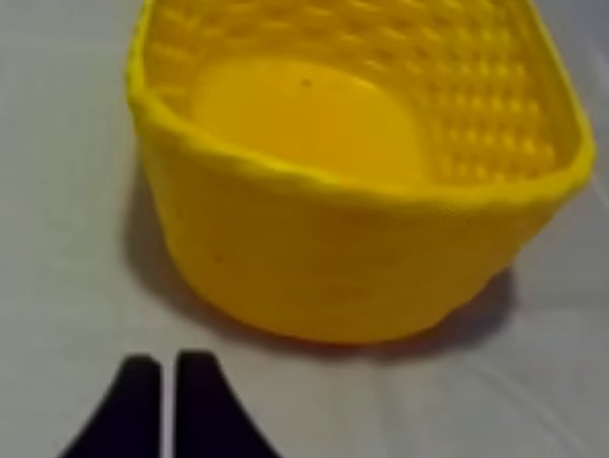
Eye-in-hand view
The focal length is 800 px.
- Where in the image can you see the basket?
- (359, 116)
